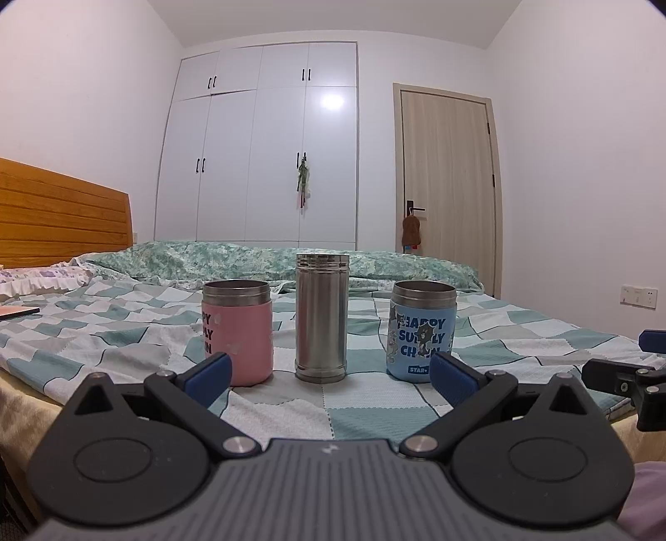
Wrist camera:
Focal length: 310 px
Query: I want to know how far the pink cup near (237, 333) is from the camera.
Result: ~31 cm
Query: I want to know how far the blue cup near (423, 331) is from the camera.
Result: ~32 cm
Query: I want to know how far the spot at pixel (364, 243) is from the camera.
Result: ~230 cm
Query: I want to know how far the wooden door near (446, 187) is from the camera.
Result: ~226 cm
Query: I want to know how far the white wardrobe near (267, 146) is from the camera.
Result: ~227 cm
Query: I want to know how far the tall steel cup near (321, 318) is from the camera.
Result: ~34 cm
